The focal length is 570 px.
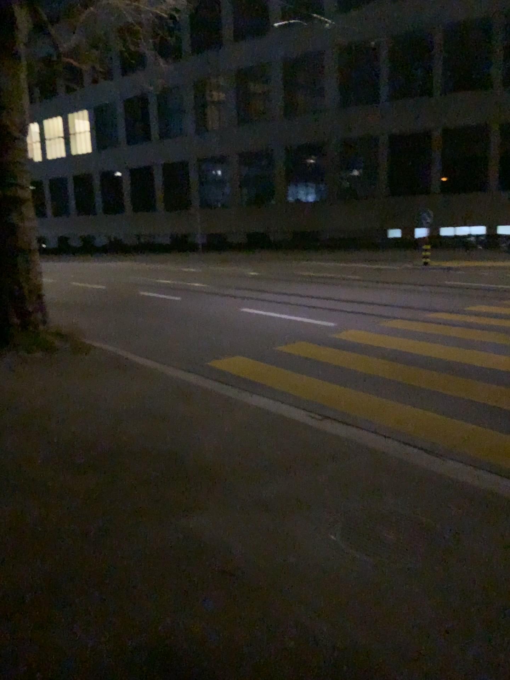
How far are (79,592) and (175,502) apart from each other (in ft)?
3.06

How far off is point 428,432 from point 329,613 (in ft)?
8.20

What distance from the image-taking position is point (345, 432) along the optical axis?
15.4 ft

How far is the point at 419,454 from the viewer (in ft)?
13.8

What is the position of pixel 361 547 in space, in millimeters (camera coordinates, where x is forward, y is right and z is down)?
(2887, 544, 1087)

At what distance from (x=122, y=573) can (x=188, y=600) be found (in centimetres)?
40

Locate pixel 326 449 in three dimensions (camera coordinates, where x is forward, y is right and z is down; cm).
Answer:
(434, 56, 89)

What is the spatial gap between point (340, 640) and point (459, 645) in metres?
0.45

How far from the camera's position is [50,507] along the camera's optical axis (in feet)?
11.0

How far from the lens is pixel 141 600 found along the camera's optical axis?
2.49 metres

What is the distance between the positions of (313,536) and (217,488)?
0.83m

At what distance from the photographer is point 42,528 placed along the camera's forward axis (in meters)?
3.12

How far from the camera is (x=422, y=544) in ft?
9.54

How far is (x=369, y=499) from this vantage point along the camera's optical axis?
345cm

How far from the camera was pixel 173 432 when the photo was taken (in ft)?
15.5

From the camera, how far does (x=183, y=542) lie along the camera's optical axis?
9.69ft

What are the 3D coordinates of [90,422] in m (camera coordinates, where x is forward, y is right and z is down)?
(4.93, -1.42, 0.78)
